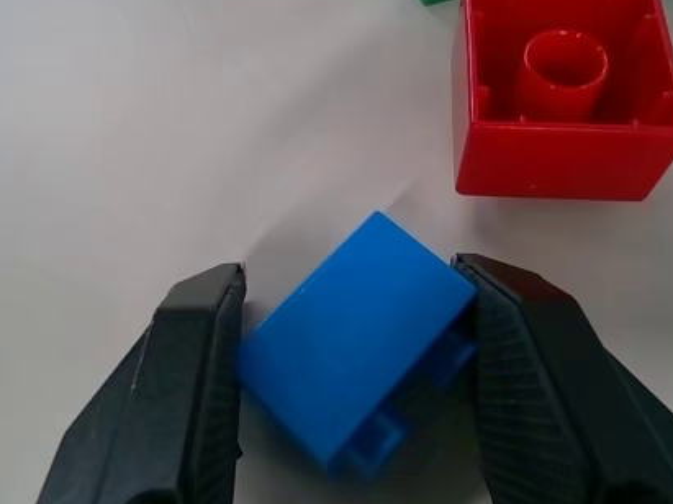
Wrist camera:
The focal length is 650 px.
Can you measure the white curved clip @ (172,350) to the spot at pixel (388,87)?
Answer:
White curved clip not found
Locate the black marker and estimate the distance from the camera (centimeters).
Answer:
Not in the image
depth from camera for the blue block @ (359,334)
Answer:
Roughly 8.5 cm
